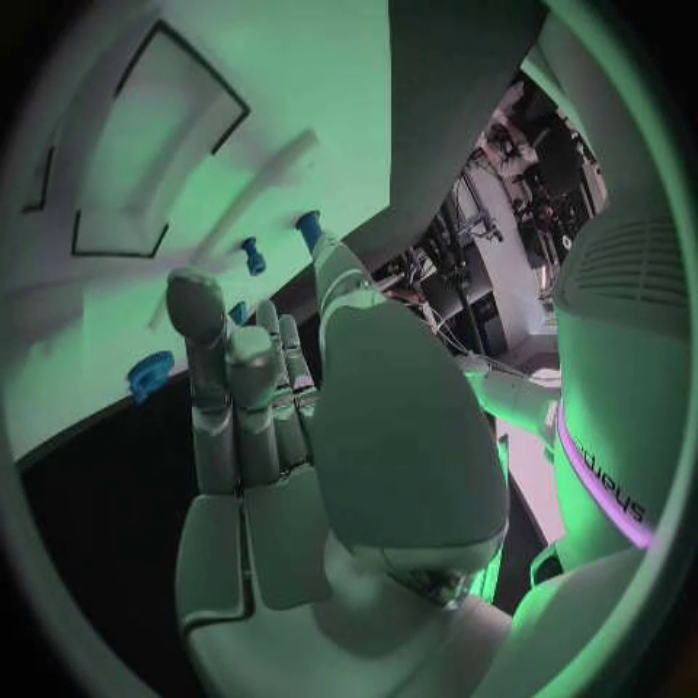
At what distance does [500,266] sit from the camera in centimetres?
219.1

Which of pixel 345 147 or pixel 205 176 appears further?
pixel 345 147

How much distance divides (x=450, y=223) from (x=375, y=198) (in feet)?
1.49

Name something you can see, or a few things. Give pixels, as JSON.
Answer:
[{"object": "blue gear", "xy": [144, 375]}]

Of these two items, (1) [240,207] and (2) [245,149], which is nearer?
(2) [245,149]

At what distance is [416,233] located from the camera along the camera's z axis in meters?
0.47

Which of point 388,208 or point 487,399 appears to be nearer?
point 388,208

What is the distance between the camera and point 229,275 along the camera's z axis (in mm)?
147

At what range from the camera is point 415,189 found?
223mm

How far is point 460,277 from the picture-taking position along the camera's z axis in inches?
21.72

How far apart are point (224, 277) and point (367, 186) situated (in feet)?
0.48

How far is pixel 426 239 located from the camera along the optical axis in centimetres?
57.5

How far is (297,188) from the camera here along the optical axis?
0.368 feet

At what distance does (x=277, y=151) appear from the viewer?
3.11 inches

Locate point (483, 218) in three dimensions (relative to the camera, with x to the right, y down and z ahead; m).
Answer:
(0.982, -0.733, 1.069)

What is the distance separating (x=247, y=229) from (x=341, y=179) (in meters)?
0.08

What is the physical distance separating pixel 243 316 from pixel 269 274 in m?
0.05

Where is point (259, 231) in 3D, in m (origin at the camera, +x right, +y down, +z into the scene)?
(-0.062, -0.068, 0.125)
